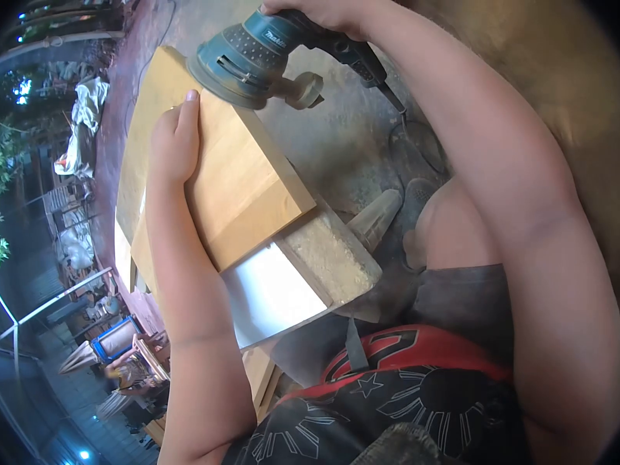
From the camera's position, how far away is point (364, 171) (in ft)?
2.380

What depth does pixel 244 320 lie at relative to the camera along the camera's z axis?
382mm

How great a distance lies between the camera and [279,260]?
0.302 metres

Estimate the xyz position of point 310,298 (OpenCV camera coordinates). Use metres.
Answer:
(0.001, 0.084, 0.297)

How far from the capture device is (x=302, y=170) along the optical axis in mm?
811

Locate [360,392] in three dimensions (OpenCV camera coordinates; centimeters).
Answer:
(5.7, 17.3, 21.3)

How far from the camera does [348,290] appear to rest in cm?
29.0

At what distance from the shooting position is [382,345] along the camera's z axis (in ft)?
0.980

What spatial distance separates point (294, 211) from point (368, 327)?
1.422 feet

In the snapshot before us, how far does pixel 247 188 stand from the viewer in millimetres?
246

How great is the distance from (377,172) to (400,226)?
0.608ft

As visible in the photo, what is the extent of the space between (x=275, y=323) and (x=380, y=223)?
0.839 ft

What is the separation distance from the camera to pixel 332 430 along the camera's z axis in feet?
0.541

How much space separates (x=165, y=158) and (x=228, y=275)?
20.7cm

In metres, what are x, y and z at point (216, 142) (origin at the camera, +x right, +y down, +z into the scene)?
(-0.107, -0.105, 0.245)

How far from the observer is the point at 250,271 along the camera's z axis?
0.338 meters

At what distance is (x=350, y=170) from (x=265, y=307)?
1.779 ft

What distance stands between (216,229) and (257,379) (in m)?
0.715
